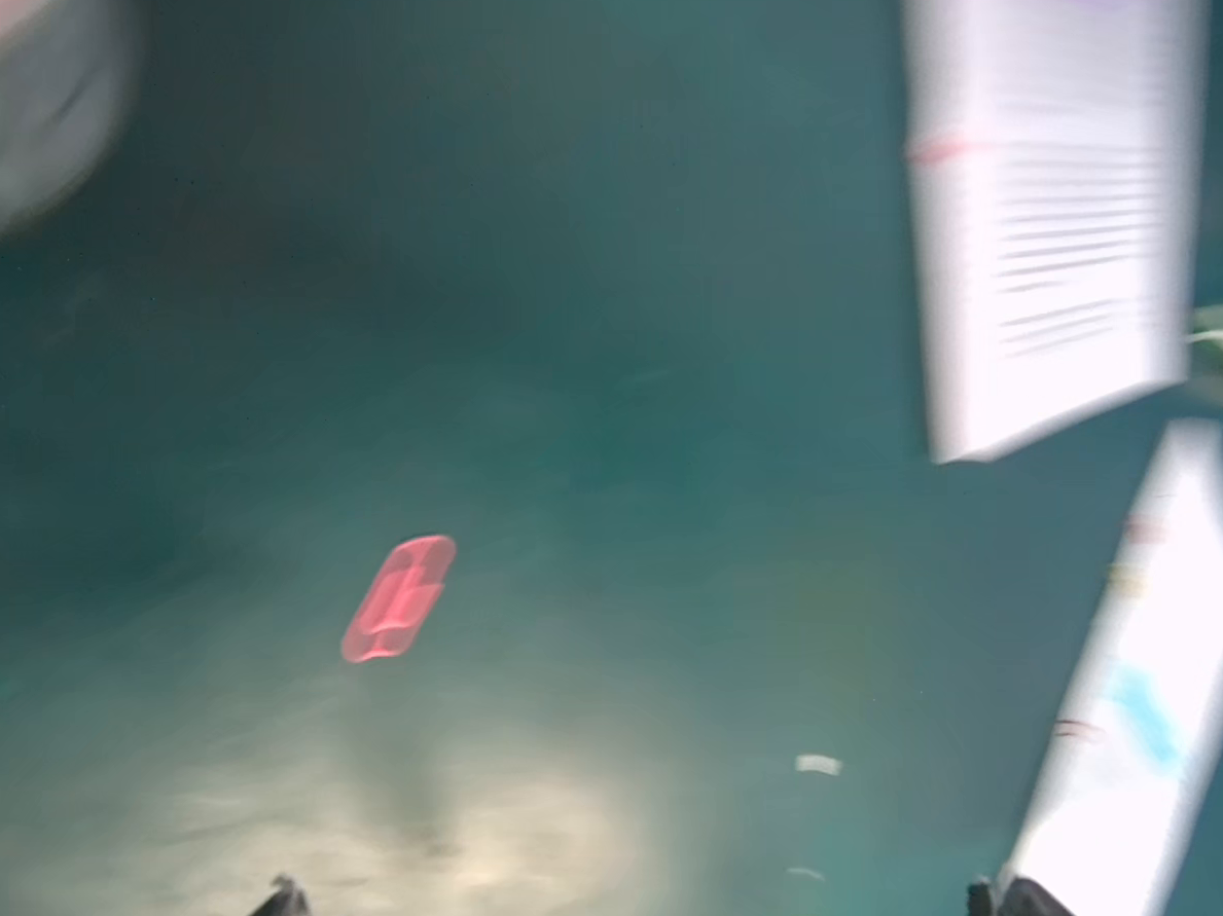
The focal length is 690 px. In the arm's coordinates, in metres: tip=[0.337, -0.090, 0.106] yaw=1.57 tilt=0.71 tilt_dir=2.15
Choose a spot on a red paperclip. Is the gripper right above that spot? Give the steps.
Red paperclip: pixel (410, 579)
Where the gripper would land: (434, 698)
Offset right in the image ≈ -0.005 m
Offset up in the image ≈ 0.028 m
Image right, in the arm's axes = (cos(yaw), sin(yaw)) = (cos(1.57), sin(1.57)) = (0.001, 1.000)
Image up, in the arm's axes = (-sin(yaw), cos(yaw)) = (-1.000, 0.001)
Move = offset right * image right + offset up * image up = -0.005 * (0.001, 1.000) + 0.028 * (-1.000, 0.001) = (-0.028, -0.005) m
New position = tip + move = (0.337, -0.090) + (-0.028, -0.005) = (0.309, -0.095) m
Distance to move = sqrt((-0.028)^2 + (-0.005)^2) = 0.028 m
Lined up (within 0.02 m)? 0.028 >= 0.02, so no
